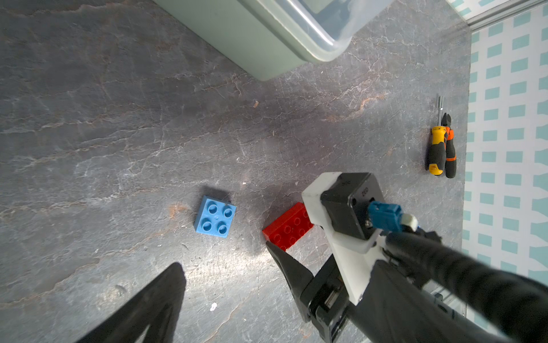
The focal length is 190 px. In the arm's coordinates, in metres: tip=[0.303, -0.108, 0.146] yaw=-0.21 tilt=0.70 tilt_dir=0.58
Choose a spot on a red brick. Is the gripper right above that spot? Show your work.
Red brick: at (288, 229)
Going straight down, the gripper lands at: (217, 220)
Error right in the picture ≈ 0.086 m
Error up in the picture ≈ -0.021 m
Picture right, in the arm's axes = (cos(yaw), sin(yaw)) = (cos(-0.21), sin(-0.21)) = (0.978, -0.208)
Picture up, in the arm's axes = (-sin(yaw), cos(yaw)) = (0.208, 0.978)
Move = error right × picture right + error up × picture up = 0.086 × (0.978, -0.208) + (-0.021) × (0.208, 0.978) = (0.080, -0.038) m
Goal = tip + move = (0.303, -0.108) + (0.080, -0.038) = (0.383, -0.146) m
Distance to move = √(0.080² + (-0.038)²) = 0.089 m
Lined up (within 0.02 m)? 0.089 ≥ 0.02, so no
